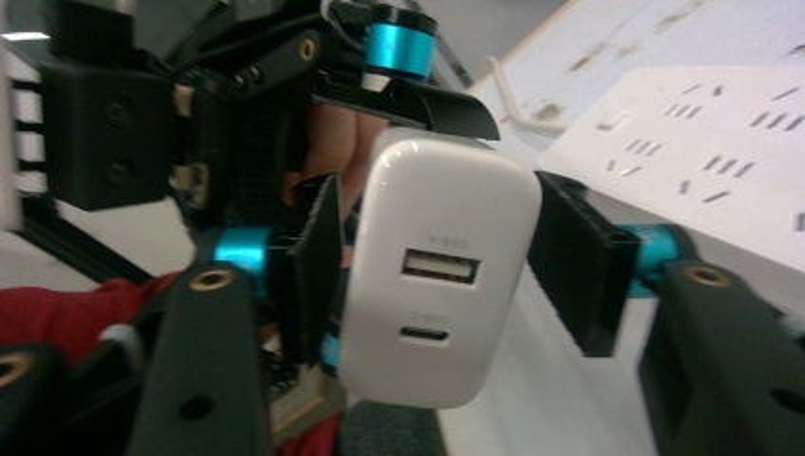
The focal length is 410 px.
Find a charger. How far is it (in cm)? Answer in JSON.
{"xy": [437, 276], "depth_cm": 7.9}
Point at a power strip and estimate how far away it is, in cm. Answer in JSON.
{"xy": [705, 154], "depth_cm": 17.0}
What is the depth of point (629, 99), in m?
0.229
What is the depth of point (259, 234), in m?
0.088
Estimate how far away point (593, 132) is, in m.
0.232
